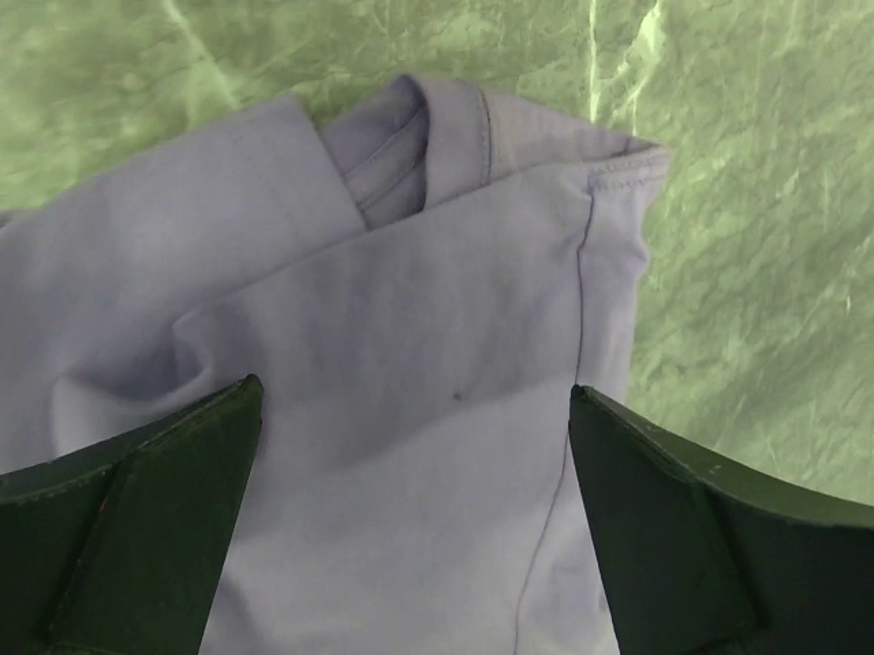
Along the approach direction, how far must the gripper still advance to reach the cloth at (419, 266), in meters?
0.037 meters
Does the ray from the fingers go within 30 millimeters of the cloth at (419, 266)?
Yes
